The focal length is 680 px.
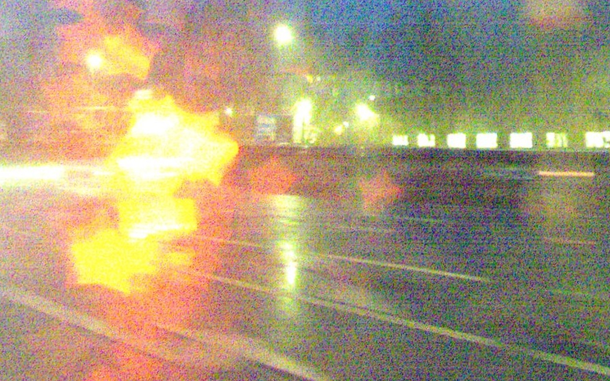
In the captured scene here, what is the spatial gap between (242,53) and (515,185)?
62.7m

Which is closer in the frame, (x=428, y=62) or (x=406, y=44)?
(x=428, y=62)

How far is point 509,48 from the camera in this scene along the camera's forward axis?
188 feet

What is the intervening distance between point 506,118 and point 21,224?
41023 millimetres

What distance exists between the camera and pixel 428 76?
53.7m

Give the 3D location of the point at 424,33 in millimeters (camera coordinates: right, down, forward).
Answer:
(10029, -12849, 55903)

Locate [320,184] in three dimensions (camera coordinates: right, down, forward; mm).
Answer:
(476, -172, 18588)

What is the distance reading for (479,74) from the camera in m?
57.5

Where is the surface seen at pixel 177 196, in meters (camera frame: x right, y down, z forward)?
(-3.06, 0.11, 17.60)

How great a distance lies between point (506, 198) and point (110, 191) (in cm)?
1059

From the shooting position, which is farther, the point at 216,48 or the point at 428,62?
the point at 216,48

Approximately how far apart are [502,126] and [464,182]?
1394 inches

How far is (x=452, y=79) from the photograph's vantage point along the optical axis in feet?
182

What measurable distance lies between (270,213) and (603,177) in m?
7.53

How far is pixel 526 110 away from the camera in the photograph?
185ft

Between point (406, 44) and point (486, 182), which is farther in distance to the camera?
point (406, 44)

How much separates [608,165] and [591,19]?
103ft

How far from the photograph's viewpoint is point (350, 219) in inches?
506

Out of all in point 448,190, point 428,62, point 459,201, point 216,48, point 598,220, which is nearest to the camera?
point 598,220

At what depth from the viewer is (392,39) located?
64.7 m

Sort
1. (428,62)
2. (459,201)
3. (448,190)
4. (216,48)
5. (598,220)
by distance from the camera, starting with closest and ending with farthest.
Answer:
1. (598,220)
2. (459,201)
3. (448,190)
4. (428,62)
5. (216,48)

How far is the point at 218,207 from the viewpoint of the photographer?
15813 mm

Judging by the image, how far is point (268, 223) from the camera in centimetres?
1257
